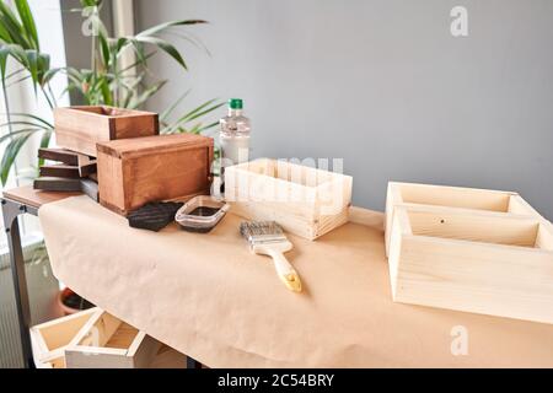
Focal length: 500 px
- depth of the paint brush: 75 centimetres.
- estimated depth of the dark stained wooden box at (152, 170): 86 centimetres.
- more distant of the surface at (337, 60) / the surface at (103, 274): The surface at (337, 60).
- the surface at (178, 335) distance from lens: 74 centimetres.
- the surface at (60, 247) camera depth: 88 centimetres.
